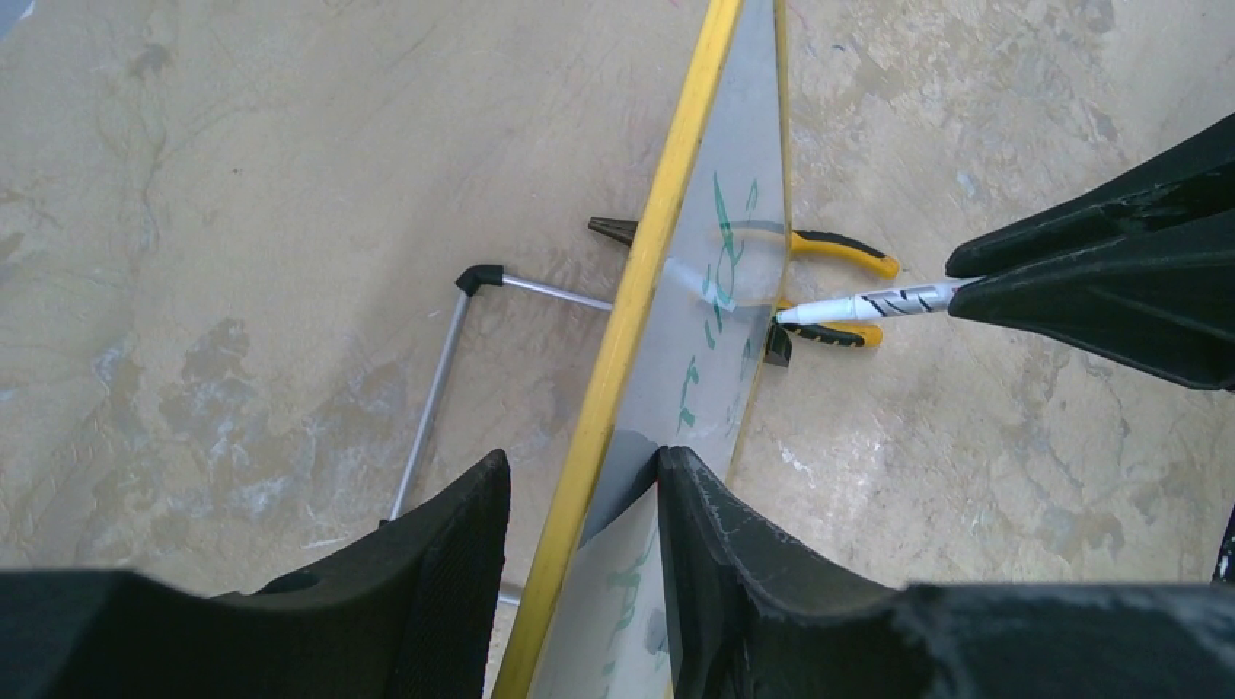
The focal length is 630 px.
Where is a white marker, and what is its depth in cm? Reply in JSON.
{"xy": [928, 297], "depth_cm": 21.1}
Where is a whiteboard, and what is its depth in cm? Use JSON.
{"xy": [593, 634], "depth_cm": 13.2}
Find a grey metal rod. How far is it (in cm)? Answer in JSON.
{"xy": [465, 299], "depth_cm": 32.2}
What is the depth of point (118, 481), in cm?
29.8
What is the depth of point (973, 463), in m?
0.330
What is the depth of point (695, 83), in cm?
11.4
